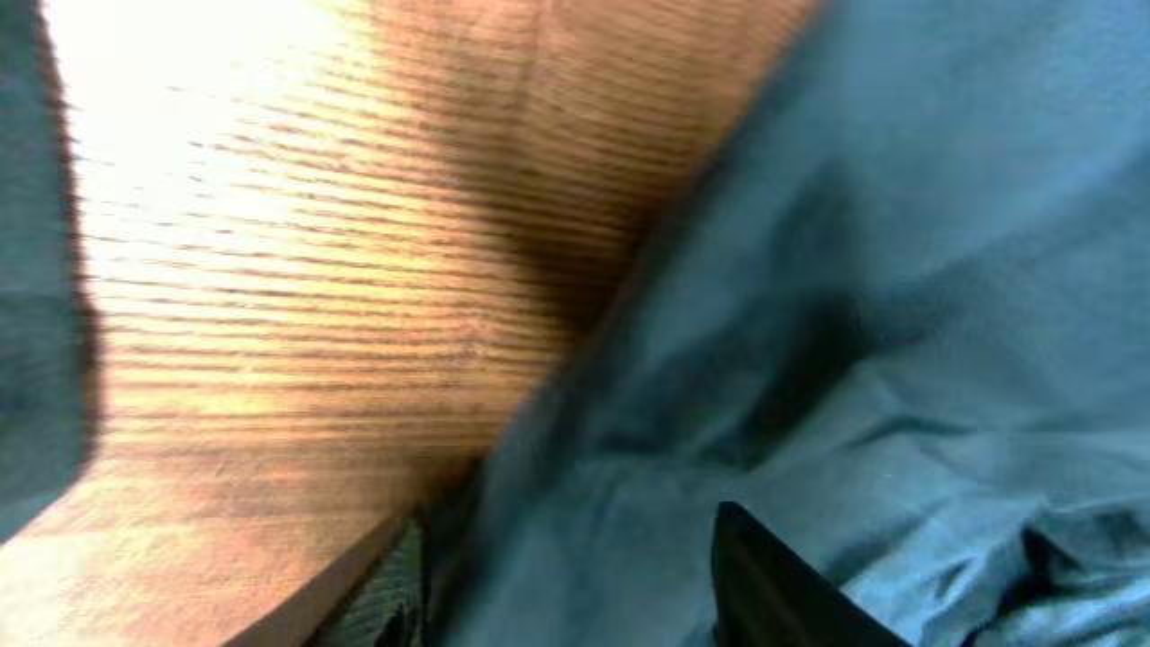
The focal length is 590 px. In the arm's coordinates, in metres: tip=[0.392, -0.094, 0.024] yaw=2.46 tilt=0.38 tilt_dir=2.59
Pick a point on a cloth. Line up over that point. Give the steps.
Cloth: pixel (42, 349)
Going straight down, the gripper lands at: (514, 424)
Gap right in the picture ≈ -0.071 m
Gap up in the picture ≈ 0.032 m
Picture right, in the arm's axes = (cos(yaw), sin(yaw)) = (cos(2.46), sin(2.46)) = (-0.777, 0.630)
Picture up, in the arm's axes = (-sin(yaw), cos(yaw)) = (-0.630, -0.777)
Move = gap right × picture right + gap up × picture up = -0.071 × (-0.777, 0.630) + 0.032 × (-0.630, -0.777) = (0.035, -0.070) m
Goal = tip + move = (0.392, -0.094) + (0.035, -0.070) = (0.427, -0.164) m
Length of the move = √(0.035² + (-0.070)²) = 0.078 m
Lined up to begin with (within 0.02 m)? 0.078 ≥ 0.02, so no
